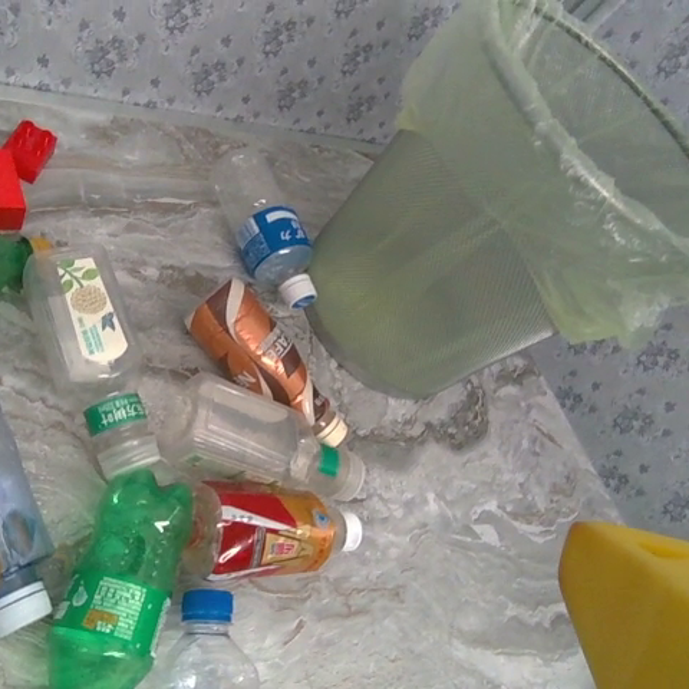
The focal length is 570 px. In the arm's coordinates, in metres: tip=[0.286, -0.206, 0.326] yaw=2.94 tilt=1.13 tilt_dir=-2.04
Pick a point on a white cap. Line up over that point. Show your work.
White cap: at (352, 531)
Going straight down, the gripper lands at: (14, 680)
Offset right in the picture ≈ 0.208 m
Offset up in the picture ≈ 0.104 m
Picture right, in the arm's axes = (cos(yaw), sin(yaw)) = (cos(2.94), sin(2.94)) = (-0.980, 0.200)
Picture up, in the arm's axes = (-sin(yaw), cos(yaw)) = (-0.200, -0.980)
Move = offset right * picture right + offset up * picture up = 0.208 * (-0.980, 0.200) + 0.104 * (-0.200, -0.980) = (-0.225, -0.060) m
New position = tip + move = (0.286, -0.206) + (-0.225, -0.060) = (0.061, -0.266) m
Distance to move = sqrt((-0.225)^2 + (-0.060)^2) = 0.233 m
Lined up to begin with (within 0.02 m)? 0.233 >= 0.02, so no
